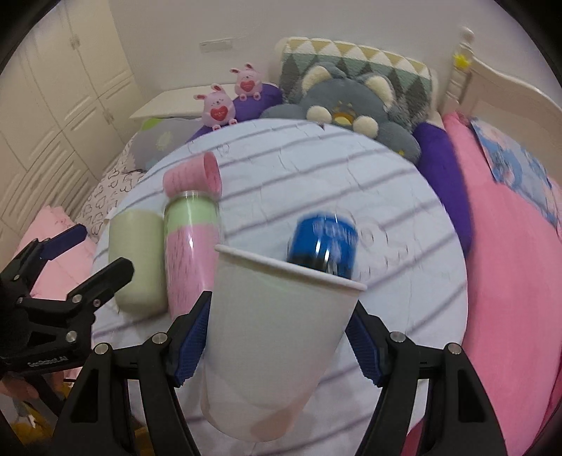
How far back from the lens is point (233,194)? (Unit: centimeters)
About 29.3 centimeters.
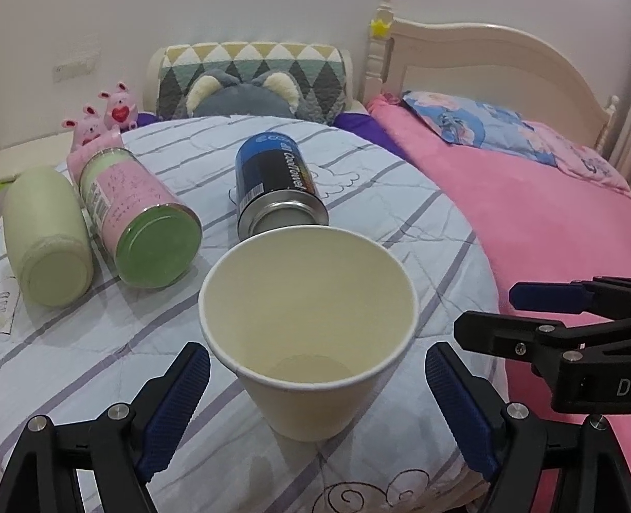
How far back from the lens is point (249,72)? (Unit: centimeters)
About 91.1 centimeters.
